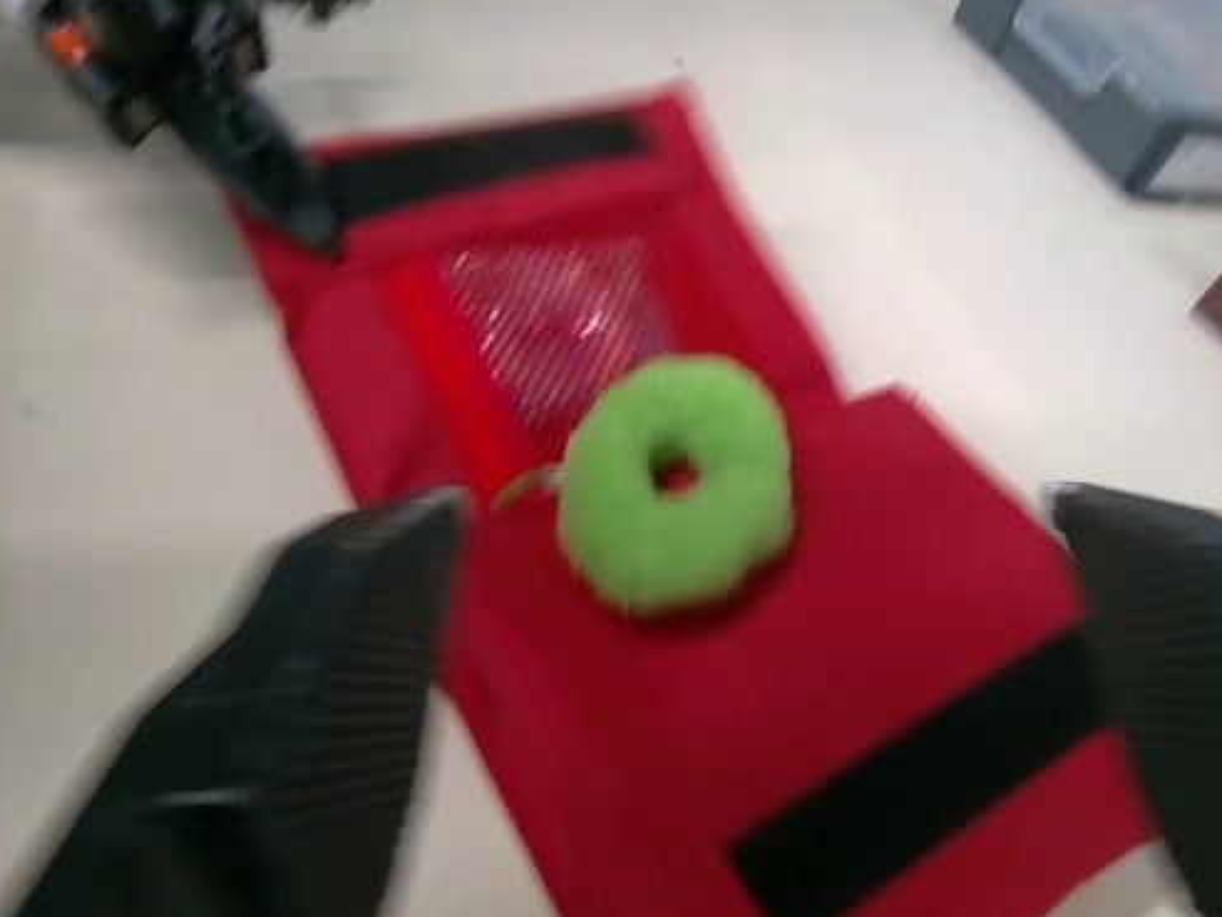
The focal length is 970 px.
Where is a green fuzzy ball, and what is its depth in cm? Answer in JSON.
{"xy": [656, 550], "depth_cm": 24.1}
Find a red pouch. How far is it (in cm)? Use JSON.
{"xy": [525, 259], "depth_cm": 34.0}
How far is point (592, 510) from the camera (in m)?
0.249
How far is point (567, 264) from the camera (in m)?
0.344
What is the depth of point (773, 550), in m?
0.254
